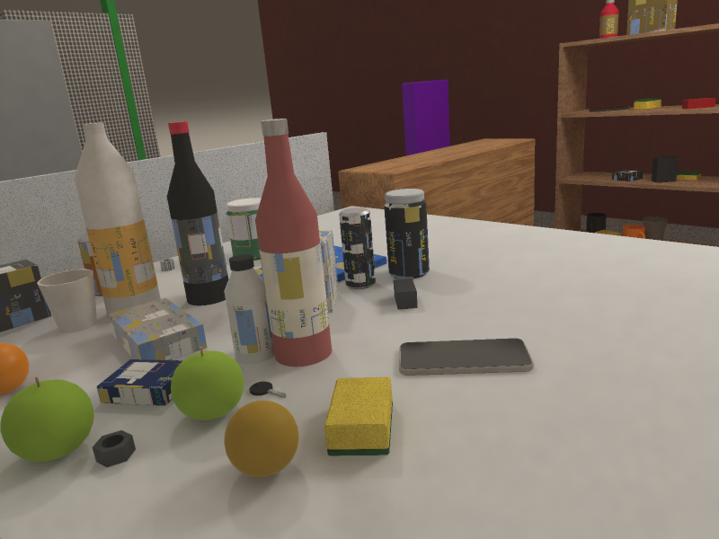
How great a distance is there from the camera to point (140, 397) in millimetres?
635

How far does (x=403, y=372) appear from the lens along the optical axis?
0.651 m

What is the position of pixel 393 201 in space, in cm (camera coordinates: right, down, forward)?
(5.7, -11.6, 93.9)

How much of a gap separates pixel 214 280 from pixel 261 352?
0.864ft

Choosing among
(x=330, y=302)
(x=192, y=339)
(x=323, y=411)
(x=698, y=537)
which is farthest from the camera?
(x=330, y=302)

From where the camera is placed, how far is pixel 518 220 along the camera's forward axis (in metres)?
2.157

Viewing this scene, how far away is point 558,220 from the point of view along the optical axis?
2403 mm

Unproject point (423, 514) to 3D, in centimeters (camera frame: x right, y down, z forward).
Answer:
(5.1, 19.6, 44.0)

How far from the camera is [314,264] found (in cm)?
67.0

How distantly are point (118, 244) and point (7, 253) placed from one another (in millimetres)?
400

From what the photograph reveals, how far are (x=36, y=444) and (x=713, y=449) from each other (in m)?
0.614

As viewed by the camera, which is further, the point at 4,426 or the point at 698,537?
the point at 4,426

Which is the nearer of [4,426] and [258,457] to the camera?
[258,457]

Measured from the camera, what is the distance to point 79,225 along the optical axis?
1188mm

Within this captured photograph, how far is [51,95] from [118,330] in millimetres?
1425

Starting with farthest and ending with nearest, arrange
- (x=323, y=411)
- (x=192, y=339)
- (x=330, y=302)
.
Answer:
(x=330, y=302), (x=192, y=339), (x=323, y=411)

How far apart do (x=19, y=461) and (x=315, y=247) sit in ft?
1.246

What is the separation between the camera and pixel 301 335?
0.683 meters

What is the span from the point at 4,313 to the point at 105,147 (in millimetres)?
324

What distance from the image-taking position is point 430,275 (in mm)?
987

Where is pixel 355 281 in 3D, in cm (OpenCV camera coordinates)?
(-0.7, 2.1, 94.1)

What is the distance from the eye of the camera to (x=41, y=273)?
3.772 ft

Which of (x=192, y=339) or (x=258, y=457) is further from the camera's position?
(x=192, y=339)
